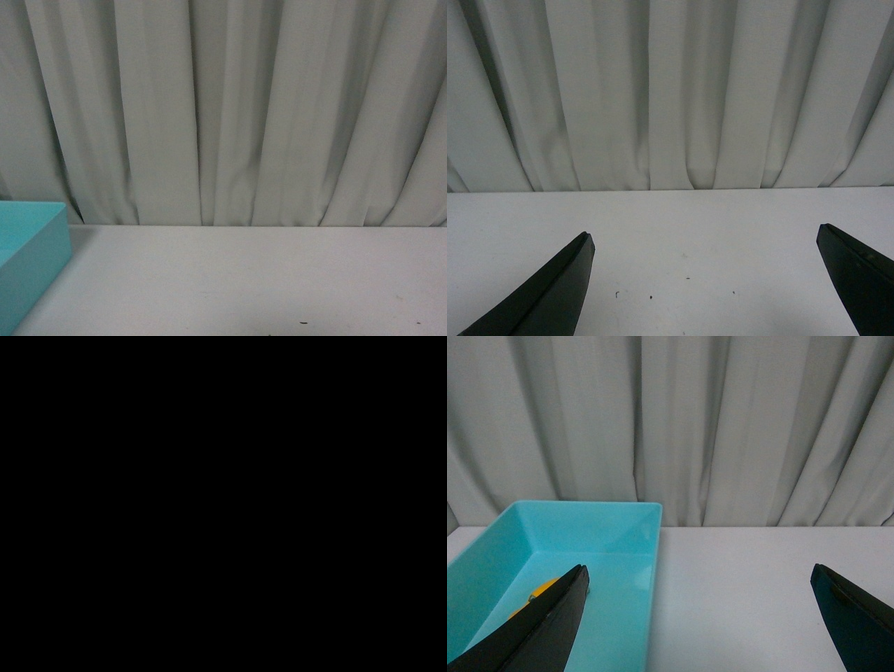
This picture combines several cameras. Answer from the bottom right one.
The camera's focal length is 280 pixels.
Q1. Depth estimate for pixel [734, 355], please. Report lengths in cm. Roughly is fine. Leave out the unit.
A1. 36

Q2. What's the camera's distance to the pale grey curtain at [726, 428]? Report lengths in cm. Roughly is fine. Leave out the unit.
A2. 42

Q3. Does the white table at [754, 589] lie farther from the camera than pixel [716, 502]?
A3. No.

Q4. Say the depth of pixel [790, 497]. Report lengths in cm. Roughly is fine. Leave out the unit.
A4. 51

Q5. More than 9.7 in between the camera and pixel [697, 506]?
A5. Yes.

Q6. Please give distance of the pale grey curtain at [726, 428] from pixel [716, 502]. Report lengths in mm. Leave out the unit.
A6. 138

